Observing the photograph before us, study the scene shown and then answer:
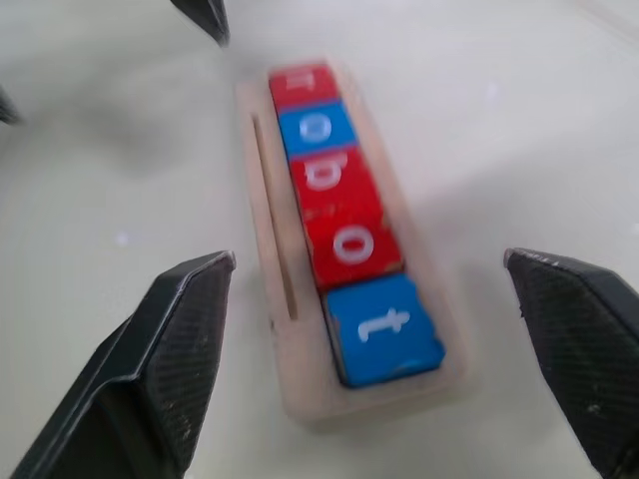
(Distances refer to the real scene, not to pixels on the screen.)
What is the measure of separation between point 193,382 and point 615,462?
7.2cm

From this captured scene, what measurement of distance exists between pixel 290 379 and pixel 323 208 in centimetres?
6.1

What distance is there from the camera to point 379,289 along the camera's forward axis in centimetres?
12.3

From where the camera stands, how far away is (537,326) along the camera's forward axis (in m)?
0.088

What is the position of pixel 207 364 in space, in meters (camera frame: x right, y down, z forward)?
(-0.022, 0.025, 0.079)

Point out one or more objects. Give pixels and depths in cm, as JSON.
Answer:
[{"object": "long pale-wood tray", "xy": [263, 184], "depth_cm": 16.5}]

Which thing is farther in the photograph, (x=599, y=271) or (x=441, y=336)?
(x=441, y=336)

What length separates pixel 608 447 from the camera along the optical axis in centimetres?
6.5

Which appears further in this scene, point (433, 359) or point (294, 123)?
point (294, 123)

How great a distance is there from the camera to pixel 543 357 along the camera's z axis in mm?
85

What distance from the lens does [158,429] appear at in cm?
6.1

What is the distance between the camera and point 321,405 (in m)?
0.112

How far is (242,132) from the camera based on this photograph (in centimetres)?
18.4

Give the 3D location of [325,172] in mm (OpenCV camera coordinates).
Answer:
(4, -26, 154)

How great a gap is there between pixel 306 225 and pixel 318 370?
51 millimetres

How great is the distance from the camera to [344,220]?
0.141 meters

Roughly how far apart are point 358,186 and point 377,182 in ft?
0.063

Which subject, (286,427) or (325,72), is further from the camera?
(325,72)
